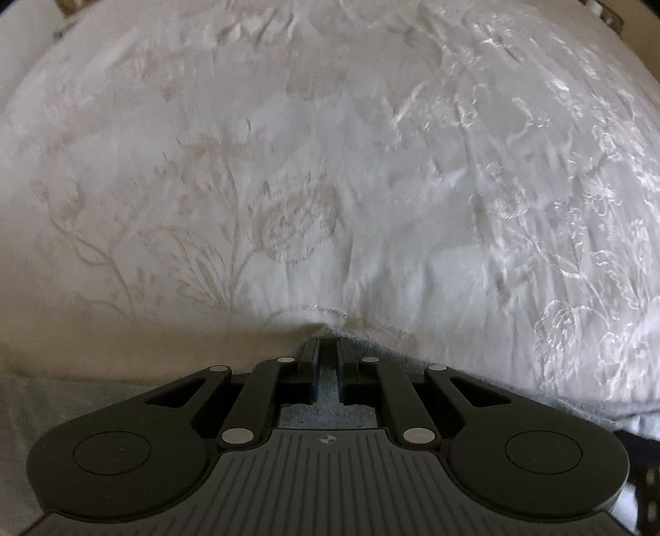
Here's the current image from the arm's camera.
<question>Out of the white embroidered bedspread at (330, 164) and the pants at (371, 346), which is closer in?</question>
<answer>The pants.</answer>
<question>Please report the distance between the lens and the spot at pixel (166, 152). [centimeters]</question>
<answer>Approx. 18.8 cm.</answer>
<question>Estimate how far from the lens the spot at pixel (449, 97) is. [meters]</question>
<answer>Approx. 0.211 m.</answer>
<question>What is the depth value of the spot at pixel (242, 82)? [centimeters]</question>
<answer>Approx. 21.1 cm.</answer>
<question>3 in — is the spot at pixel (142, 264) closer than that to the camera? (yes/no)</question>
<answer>No.</answer>
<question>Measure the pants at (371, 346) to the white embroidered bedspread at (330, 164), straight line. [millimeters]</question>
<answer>Approx. 112 mm.</answer>
